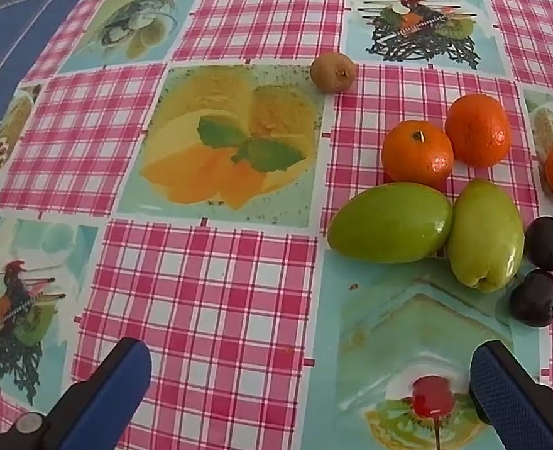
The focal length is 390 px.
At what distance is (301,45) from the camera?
0.809 ft

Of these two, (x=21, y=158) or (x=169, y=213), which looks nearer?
(x=169, y=213)

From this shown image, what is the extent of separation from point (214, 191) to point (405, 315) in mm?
118

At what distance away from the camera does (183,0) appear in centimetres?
29.1

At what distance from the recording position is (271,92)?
23.2 centimetres

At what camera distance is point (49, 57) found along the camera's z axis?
0.299m

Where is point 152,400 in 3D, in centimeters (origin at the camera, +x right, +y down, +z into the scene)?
(-6.2, 8.4, 16.7)

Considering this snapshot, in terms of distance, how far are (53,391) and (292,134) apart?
0.659 ft

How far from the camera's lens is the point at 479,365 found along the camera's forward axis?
0.098 metres

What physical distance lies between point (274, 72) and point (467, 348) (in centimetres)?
19.8

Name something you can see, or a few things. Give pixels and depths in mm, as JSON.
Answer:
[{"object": "round table", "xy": [5, 136], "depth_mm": 266}, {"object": "small brown fruit", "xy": [332, 73], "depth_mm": 207}]

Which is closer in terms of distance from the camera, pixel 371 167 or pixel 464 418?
pixel 464 418

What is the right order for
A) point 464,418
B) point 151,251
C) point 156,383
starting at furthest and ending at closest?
point 151,251 → point 156,383 → point 464,418

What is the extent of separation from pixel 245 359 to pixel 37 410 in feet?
0.431

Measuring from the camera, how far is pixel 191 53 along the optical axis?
25.9 cm

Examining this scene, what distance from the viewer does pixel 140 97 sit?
9.81 inches

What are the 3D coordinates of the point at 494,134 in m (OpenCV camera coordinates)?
(0.107, -0.045, 0.164)

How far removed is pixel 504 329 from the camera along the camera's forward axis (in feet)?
0.514
